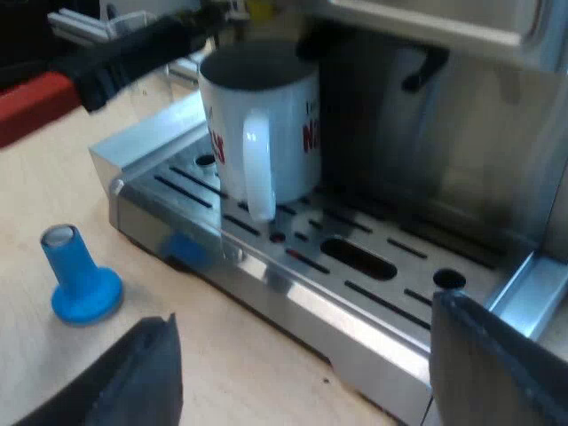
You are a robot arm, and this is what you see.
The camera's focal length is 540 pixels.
Now find how far the tray near (355,266) is from the blue tamper near (78,275). Answer: I'd say 19.2 cm.
I'd like the distance from the camera to the spot at (414,62). Answer: 32.9 cm from the camera.
For this image, determine the depth of the spot at (503,99). Answer: It's about 30.7 cm away.
